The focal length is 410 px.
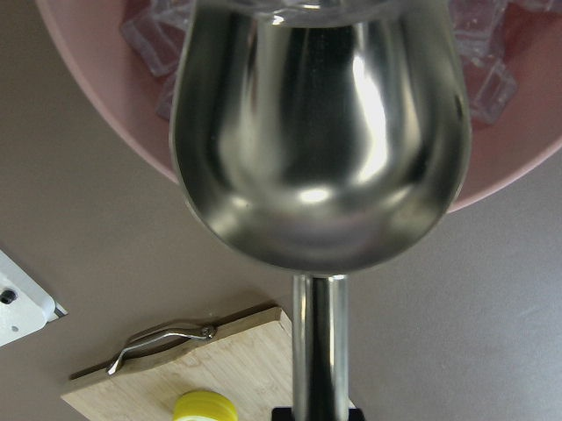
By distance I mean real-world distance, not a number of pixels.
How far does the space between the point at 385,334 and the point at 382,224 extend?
0.25 m

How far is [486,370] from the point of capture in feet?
1.17

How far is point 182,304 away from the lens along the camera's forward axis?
0.33 meters

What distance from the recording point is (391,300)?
1.045ft

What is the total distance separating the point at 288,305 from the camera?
325 millimetres

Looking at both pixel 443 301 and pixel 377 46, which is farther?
pixel 443 301

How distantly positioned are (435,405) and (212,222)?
0.36 m

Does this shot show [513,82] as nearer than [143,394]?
Yes

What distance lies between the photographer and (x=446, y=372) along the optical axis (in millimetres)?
360

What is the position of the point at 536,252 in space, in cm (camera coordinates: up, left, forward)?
(-3.1, -18.0, 28.8)

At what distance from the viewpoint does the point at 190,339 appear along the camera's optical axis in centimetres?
34.8

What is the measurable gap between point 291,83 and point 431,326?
286mm

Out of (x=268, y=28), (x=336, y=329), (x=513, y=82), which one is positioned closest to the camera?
(x=268, y=28)

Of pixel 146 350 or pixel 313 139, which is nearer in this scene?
pixel 313 139

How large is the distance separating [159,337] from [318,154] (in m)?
0.28

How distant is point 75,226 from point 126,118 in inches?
6.67

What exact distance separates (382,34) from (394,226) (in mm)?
54

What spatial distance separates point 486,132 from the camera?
0.17 m

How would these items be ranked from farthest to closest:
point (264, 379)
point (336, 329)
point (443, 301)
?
point (264, 379) > point (443, 301) > point (336, 329)

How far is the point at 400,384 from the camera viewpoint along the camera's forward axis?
372 mm

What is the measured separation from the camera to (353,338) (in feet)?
1.12

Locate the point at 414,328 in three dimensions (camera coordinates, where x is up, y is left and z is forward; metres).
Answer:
(-0.098, -0.109, 0.333)

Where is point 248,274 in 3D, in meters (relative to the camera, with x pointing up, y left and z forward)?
(-0.050, 0.026, 0.312)
